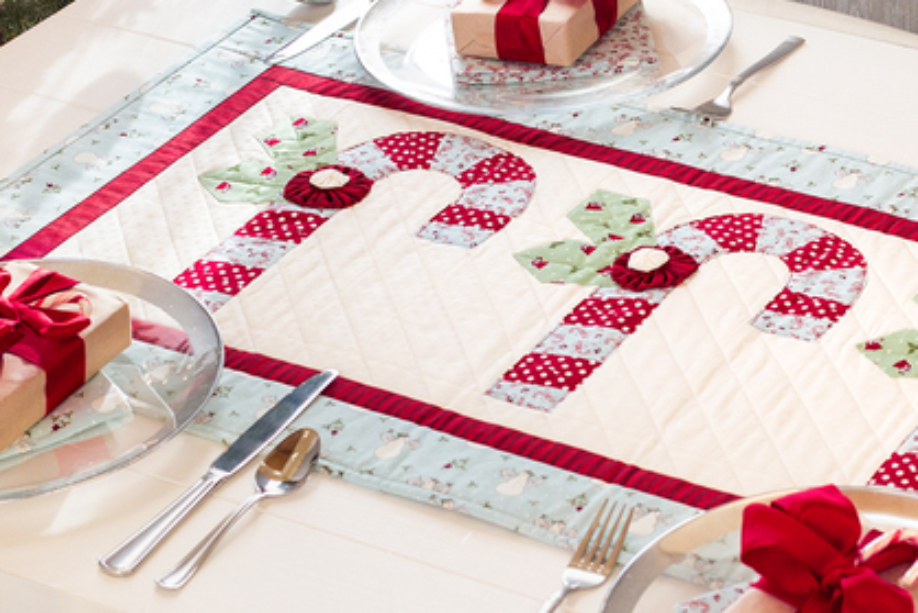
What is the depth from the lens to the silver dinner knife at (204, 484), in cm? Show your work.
Opposite edges: (107, 573), (334, 370)
Physical size parallel to the image plane: about 19.3 cm
Size in the image = sqrt((334 - 107)^2 + (573 - 370)^2) = 305 px
Focal length: about 2060 px
Depth = focal length * physical size / size in the image = 2060 * 19.3 / 305 = 130.4 cm
